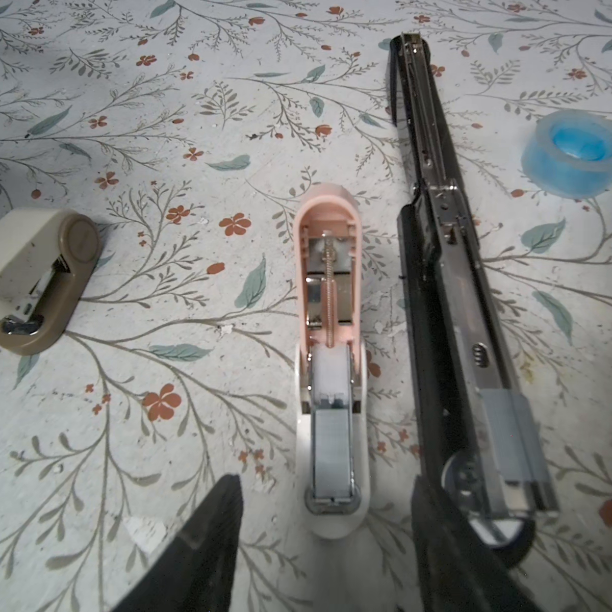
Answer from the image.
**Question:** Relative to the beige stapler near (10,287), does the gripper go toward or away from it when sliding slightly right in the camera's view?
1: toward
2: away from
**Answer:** 2: away from

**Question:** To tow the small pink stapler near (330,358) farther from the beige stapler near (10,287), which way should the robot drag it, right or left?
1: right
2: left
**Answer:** 1: right

